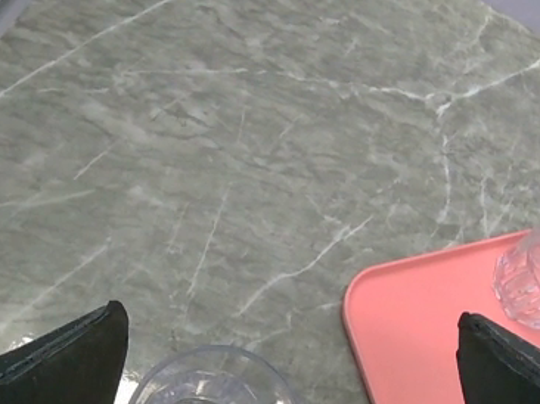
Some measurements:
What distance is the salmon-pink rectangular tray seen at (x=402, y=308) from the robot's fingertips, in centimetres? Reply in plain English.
About 27.5 cm straight-line.

